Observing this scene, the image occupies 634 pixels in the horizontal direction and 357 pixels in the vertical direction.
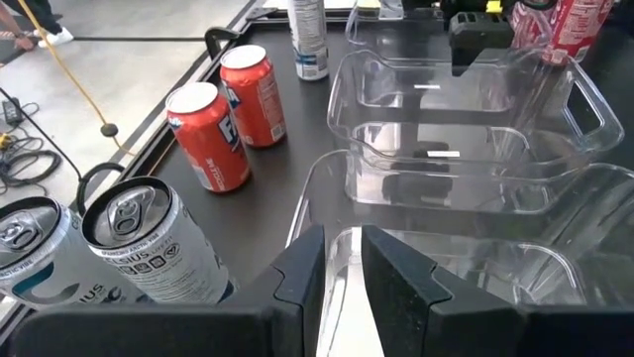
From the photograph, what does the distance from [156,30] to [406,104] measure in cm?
365.6

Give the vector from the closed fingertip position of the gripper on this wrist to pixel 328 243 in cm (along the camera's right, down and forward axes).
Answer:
(-0.1, 4.7, 23.7)

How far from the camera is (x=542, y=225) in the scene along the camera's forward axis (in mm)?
335

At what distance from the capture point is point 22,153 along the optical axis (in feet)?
6.92

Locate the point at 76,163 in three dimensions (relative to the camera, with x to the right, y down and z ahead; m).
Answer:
(-1.517, -0.118, 1.983)

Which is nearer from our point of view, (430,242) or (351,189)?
(430,242)

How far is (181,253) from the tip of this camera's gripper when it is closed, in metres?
0.14

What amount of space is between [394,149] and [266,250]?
21.5cm

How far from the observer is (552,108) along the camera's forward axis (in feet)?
1.22

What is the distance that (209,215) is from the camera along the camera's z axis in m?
0.39

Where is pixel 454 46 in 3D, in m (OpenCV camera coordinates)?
(0.129, -0.130, 0.305)

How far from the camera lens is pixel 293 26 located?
50.2 cm

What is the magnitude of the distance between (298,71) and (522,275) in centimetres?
45.1

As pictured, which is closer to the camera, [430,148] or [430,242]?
[430,242]

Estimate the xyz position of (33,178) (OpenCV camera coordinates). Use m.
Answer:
(-1.732, -0.018, 1.919)

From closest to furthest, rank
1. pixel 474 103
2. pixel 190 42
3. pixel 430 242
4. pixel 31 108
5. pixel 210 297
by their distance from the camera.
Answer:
pixel 210 297
pixel 430 242
pixel 474 103
pixel 31 108
pixel 190 42

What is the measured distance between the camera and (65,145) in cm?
212.6

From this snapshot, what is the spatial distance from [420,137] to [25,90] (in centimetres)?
355.0

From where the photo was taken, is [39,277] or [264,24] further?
[264,24]

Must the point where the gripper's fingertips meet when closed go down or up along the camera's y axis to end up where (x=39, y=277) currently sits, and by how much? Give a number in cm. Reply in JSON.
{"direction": "down", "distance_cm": 3.7}

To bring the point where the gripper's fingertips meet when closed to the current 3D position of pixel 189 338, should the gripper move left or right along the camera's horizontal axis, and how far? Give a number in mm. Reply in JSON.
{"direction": "left", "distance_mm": 25}

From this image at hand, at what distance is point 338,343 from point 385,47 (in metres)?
0.55

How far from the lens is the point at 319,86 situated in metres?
0.55

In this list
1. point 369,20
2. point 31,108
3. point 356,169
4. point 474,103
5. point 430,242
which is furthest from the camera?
point 31,108

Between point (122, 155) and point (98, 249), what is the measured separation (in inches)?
83.98

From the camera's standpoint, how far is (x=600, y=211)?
26.3 centimetres

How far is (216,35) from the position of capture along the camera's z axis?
26.13 inches
